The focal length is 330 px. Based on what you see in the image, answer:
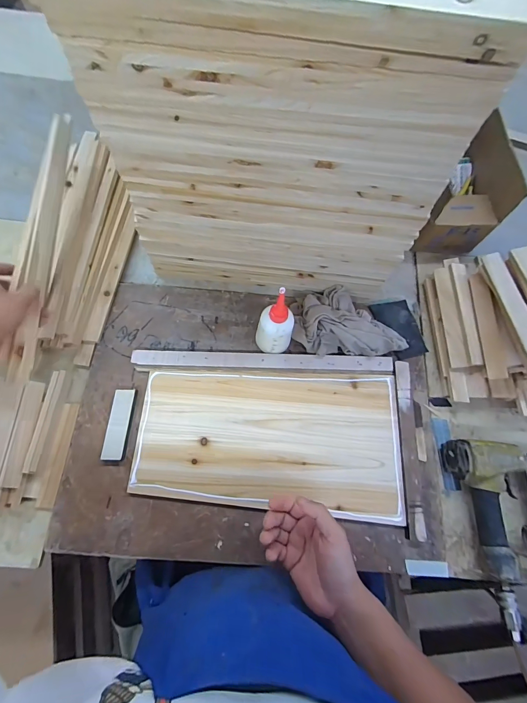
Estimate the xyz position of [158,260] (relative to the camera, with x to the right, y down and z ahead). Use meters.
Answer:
(-0.193, -0.167, 0.606)

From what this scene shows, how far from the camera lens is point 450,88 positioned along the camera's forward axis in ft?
1.082

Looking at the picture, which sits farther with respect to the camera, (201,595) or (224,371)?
(224,371)

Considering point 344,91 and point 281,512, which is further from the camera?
point 281,512

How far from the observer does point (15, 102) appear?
76.2 centimetres

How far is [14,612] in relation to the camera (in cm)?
69.3

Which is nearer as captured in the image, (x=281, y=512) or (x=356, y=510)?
(x=281, y=512)

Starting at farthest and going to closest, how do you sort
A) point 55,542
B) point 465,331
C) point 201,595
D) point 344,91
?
1. point 465,331
2. point 55,542
3. point 201,595
4. point 344,91

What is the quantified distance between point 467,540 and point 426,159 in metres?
0.559

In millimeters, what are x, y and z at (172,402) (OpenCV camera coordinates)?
(-152, 85, 551)

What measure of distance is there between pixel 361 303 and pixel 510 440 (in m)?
0.350

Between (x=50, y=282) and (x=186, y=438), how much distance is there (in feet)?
1.208

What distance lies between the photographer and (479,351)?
57.0 cm

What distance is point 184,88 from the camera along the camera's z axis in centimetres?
33.8

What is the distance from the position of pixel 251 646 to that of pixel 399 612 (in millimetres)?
968

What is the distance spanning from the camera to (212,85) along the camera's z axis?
0.335m

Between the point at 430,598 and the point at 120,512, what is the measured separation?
1035mm

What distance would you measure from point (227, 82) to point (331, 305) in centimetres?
38.4

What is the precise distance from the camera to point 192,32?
29.3cm

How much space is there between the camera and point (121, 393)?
544 mm

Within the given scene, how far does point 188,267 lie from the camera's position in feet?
2.014

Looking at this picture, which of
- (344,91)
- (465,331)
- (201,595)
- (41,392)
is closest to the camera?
(344,91)
